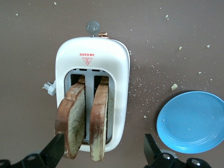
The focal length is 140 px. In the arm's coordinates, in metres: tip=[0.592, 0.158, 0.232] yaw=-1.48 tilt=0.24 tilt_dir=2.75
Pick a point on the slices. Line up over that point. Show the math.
Slices: pixel (75, 119)
Spot straight below the gripper: (108, 122)
Offset right in the image ≈ -0.053 m
Offset up in the image ≈ -0.003 m
Image right, in the arm's axes = (cos(yaw), sin(yaw)) = (cos(-1.48), sin(-1.48)) = (0.091, -0.996)
Image up, in the arm's axes = (-sin(yaw), cos(yaw)) = (0.996, 0.091)
Move = offset right · image right + offset up · image up = -0.053 · (0.091, -0.996) + (-0.003) · (0.996, 0.091) = (-0.008, 0.053) m
Goal = tip + move = (0.592, 0.158) + (-0.008, 0.053) = (0.584, 0.211) m
Length of the move = √((-0.008)² + 0.053²) = 0.054 m
Lined up to begin with (within 0.02 m)? 0.054 ≥ 0.02, so no
